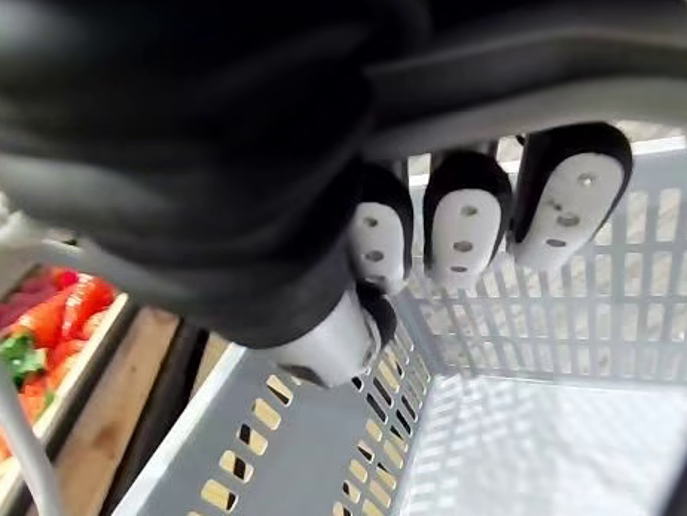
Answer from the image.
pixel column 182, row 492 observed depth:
0.169 meters.
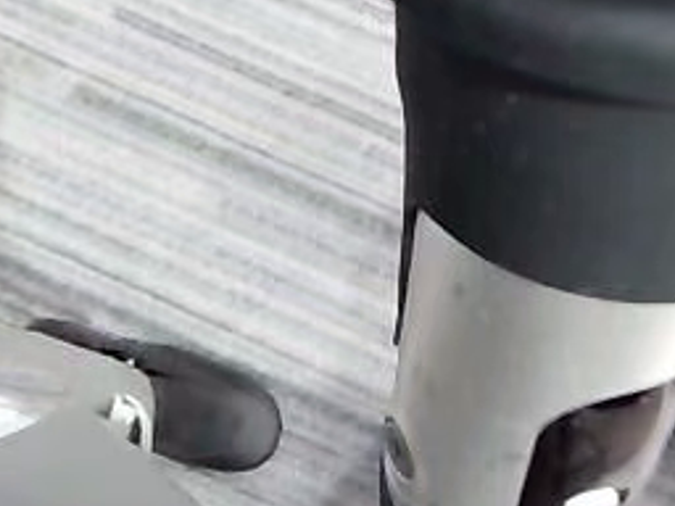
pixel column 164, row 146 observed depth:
0.563 meters.
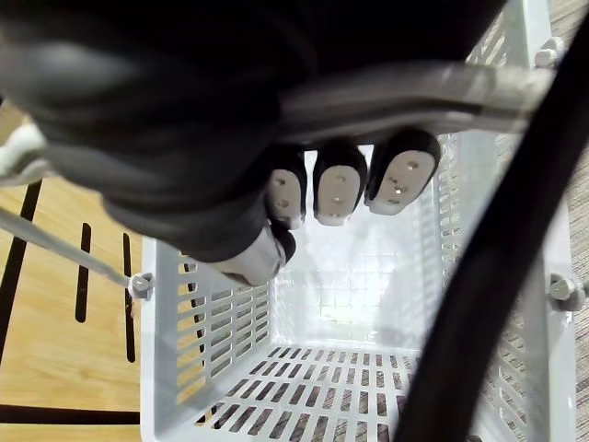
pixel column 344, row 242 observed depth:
0.383 meters.
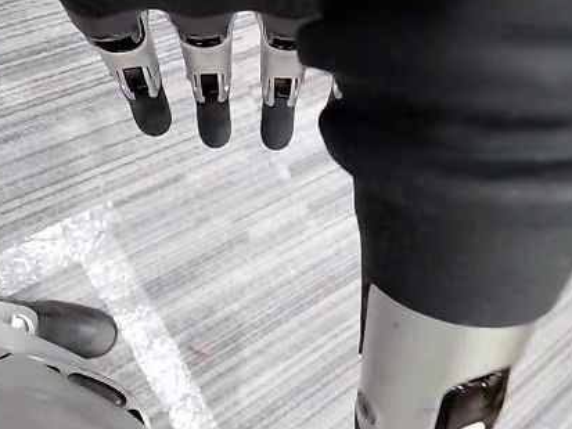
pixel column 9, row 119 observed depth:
0.531 meters.
